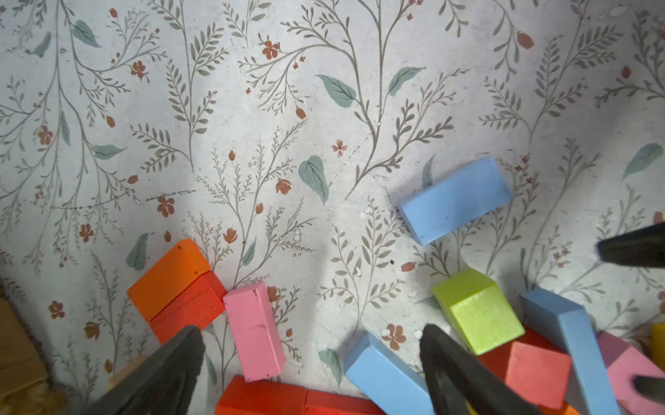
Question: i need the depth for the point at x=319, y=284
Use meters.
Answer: 0.165 meters

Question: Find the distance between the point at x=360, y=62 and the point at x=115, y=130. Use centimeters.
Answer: 19.3 centimeters

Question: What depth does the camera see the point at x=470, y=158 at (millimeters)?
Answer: 147 millimeters

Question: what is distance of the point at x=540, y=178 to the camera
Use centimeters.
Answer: 14.1 centimeters

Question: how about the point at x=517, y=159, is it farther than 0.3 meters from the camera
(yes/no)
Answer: No

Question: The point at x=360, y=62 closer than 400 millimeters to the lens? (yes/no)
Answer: Yes

